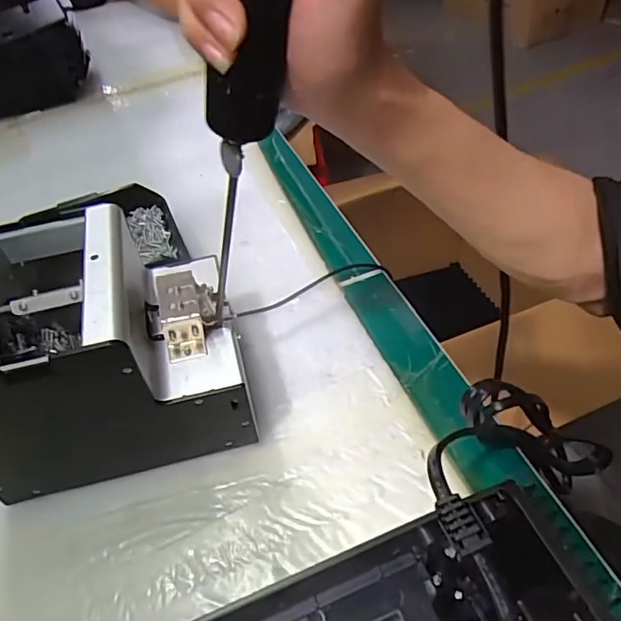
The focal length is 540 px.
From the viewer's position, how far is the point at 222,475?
1.217 feet

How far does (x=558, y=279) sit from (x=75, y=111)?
0.67 metres

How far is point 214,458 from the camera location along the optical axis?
37.8cm

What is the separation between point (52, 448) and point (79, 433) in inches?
0.86

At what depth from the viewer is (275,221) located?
0.55m

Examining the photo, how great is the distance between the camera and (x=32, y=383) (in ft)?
0.91

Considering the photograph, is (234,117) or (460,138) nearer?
(234,117)

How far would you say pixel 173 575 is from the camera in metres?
0.33

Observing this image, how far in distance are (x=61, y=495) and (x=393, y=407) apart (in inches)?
9.61

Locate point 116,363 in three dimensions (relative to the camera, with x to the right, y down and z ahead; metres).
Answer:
(-0.105, 0.029, 0.285)

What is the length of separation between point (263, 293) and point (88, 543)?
0.24m

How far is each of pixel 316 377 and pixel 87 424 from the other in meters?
0.18

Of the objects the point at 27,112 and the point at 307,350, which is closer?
the point at 307,350

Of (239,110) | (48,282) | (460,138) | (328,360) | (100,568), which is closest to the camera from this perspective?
(239,110)

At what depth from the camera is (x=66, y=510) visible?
361 millimetres

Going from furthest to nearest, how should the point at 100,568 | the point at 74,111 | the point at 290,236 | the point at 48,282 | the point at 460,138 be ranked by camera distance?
the point at 74,111, the point at 290,236, the point at 48,282, the point at 100,568, the point at 460,138

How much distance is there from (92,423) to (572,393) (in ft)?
2.52

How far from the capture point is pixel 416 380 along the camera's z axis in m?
0.42

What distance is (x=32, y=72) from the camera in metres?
0.72

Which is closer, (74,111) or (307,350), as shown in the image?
(307,350)

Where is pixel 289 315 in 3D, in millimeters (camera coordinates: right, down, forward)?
(-19, 5, 466)

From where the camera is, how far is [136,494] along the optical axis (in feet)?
1.19

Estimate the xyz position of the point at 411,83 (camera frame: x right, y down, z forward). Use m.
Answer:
(0.046, -0.103, 0.247)
